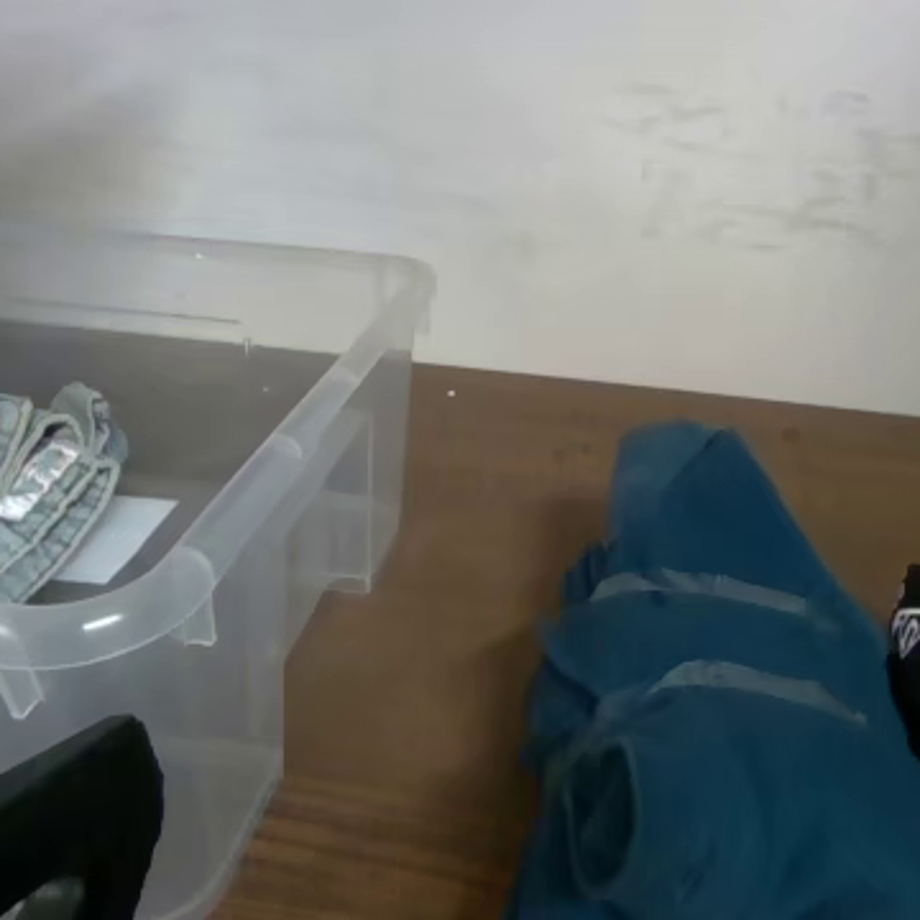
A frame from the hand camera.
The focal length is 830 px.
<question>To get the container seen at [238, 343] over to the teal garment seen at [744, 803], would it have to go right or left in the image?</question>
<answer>right</answer>
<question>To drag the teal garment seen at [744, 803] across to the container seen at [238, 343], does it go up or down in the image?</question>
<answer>up</answer>
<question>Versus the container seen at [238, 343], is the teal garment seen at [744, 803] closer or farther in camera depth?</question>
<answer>closer</answer>
